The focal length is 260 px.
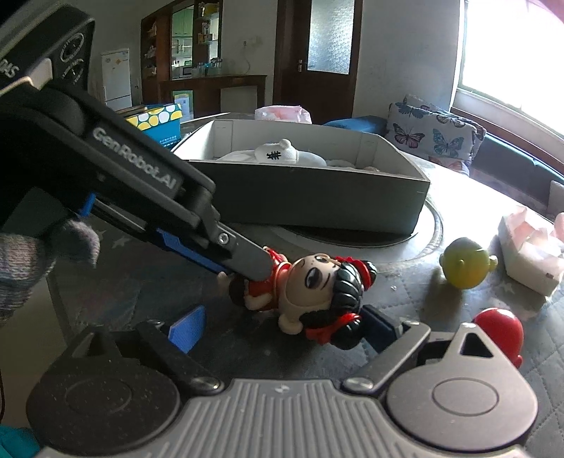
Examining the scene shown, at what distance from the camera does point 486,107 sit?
1.56m

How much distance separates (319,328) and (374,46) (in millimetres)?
2203

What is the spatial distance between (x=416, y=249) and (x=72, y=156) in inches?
11.60

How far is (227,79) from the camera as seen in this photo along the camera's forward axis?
2026 millimetres

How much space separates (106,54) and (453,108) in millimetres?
4473

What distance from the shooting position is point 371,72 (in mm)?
1650

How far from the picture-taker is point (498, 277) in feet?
0.73

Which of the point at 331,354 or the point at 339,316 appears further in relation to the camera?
the point at 331,354

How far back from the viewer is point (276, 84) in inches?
88.10

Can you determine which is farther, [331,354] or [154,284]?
[154,284]

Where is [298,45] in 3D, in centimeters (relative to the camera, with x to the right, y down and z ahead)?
(16.6, -199.4, 208.4)

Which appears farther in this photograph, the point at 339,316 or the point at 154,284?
the point at 154,284

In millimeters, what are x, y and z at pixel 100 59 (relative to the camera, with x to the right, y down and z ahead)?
(-2734, -2777, 2454)

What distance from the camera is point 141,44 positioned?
118.28 inches

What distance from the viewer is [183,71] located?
3.34 meters

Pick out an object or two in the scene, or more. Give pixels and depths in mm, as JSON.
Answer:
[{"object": "yellow-spotted blue box", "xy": [154, 121], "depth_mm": 423}, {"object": "doll", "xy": [317, 285], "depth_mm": 143}]

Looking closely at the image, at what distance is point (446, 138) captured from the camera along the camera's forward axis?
127.0cm

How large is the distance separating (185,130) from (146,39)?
14.399 feet
